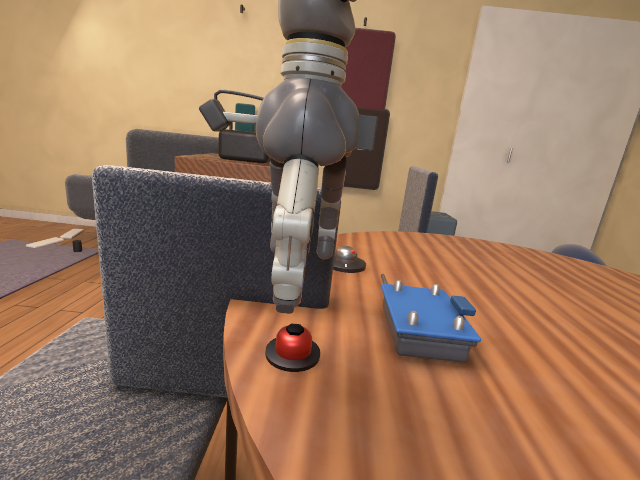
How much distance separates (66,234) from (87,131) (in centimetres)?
99.9

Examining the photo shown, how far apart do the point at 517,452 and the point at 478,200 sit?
3104 millimetres

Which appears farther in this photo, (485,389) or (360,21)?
(360,21)

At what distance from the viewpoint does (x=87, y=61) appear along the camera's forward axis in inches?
117.73

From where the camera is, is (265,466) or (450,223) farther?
(450,223)

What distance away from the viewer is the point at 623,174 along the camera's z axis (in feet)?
9.827

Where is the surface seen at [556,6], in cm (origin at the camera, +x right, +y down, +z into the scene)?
(195.1, -192.6, 273.9)

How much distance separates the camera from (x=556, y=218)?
10.312ft

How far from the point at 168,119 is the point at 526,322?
130.42 inches

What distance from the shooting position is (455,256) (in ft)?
3.425

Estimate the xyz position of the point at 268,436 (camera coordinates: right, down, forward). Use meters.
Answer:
(-0.054, 0.205, 0.347)

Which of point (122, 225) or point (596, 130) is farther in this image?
point (596, 130)

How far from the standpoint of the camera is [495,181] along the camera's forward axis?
120.86 inches

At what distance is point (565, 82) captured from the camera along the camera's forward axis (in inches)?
111.05

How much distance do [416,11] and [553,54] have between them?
119.5 centimetres

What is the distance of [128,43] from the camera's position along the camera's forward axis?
293.7 cm

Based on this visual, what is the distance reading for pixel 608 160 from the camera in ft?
9.782

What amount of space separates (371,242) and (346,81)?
2.218 meters

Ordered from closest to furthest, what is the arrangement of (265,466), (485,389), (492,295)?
(265,466)
(485,389)
(492,295)

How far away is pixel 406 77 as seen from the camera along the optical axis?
2.929 metres

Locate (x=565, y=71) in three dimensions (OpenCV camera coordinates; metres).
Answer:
(2.069, -1.420, 2.798)

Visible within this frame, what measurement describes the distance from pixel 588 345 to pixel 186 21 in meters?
3.490

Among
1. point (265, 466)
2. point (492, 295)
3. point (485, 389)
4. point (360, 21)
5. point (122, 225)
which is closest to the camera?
point (265, 466)
